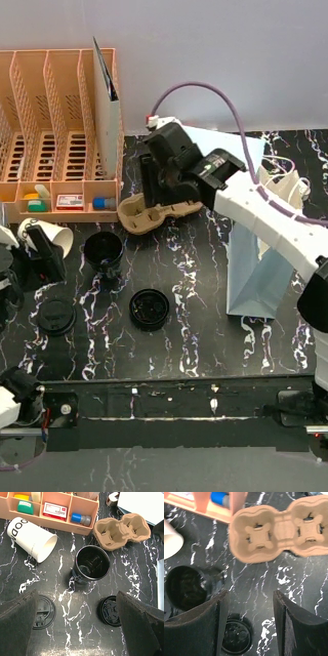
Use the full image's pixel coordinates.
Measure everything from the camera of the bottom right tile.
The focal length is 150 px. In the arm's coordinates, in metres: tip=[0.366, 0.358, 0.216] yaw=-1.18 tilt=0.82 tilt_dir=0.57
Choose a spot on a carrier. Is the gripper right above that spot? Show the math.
Carrier: pixel (287, 526)
Where the gripper would land: (269, 576)
Error right in the picture ~ 0.039 m
Error up in the picture ~ 0.098 m
Picture right, in the arm's axes = (cos(yaw), sin(yaw)) = (cos(-1.18), sin(-1.18)) = (0.381, -0.925)
Picture up, in the arm's axes = (-sin(yaw), cos(yaw)) = (0.925, 0.381)
Move = error right * picture right + error up * picture up = 0.039 * (0.381, -0.925) + 0.098 * (0.925, 0.381) = (0.106, 0.001) m
Goal = tip + move = (0.366, 0.358) + (0.106, 0.001) = (0.472, 0.359) m
Length of the move = sqrt(0.106**2 + 0.001**2) = 0.106 m
Lined up (within 0.02 m)? 0.106 >= 0.02, so no
